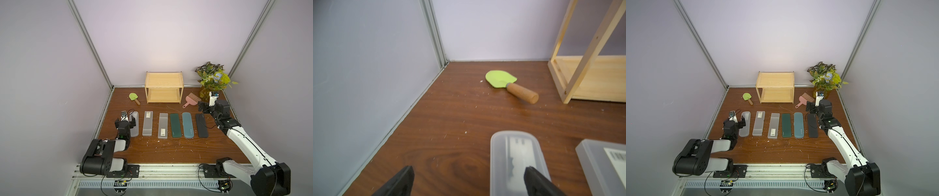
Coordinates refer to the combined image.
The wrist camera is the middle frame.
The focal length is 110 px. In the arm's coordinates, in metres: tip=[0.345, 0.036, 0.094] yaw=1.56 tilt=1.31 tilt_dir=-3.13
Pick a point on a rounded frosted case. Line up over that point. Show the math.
Rounded frosted case: pixel (516, 152)
Where the gripper would land: (476, 193)
Offset right in the image: about 0.067 m
Offset up in the image: about 0.047 m
Image right, in the arm's axes = (cos(yaw), sin(yaw)) = (cos(1.56), sin(1.56)) = (0.011, 1.000)
Image up, in the arm's axes = (-sin(yaw), cos(yaw)) = (-1.000, 0.011)
Move = offset right * image right + offset up * image up = 0.067 * (0.011, 1.000) + 0.047 * (-1.000, 0.011) = (-0.046, 0.068) m
Goal = tip + move = (0.345, 0.036) + (-0.046, 0.068) = (0.299, 0.104) m
Distance to move = sqrt((-0.046)^2 + 0.068^2) = 0.082 m
Lined up before moving (within 0.02 m)? 0.082 >= 0.02, so no
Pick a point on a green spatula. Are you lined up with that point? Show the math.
Green spatula: pixel (500, 79)
Where the gripper would land: (476, 193)
Offset right in the image: about 0.086 m
Offset up in the image: about 0.251 m
Image right, in the arm's axes = (cos(yaw), sin(yaw)) = (cos(1.56), sin(1.56)) = (0.011, 1.000)
Image up, in the arm's axes = (-sin(yaw), cos(yaw)) = (-1.000, 0.011)
Move = offset right * image right + offset up * image up = 0.086 * (0.011, 1.000) + 0.251 * (-1.000, 0.011) = (-0.250, 0.089) m
Goal = tip + move = (0.345, 0.036) + (-0.250, 0.089) = (0.095, 0.125) m
Distance to move = sqrt((-0.250)^2 + 0.089^2) = 0.265 m
Lined up (within 0.02 m)? 0.265 >= 0.02, so no
